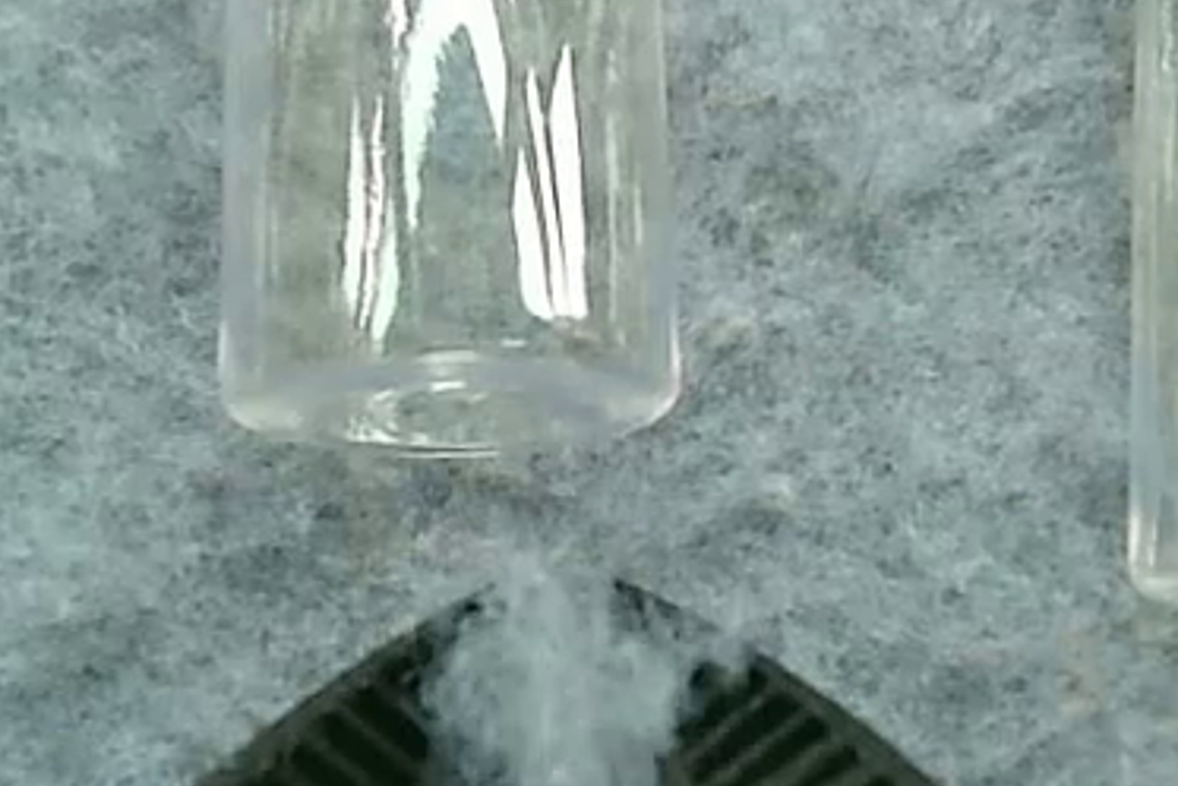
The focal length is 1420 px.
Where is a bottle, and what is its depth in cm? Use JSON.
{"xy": [446, 36], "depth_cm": 13.1}
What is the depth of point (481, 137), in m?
0.129
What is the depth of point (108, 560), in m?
0.145
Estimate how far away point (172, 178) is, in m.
0.154
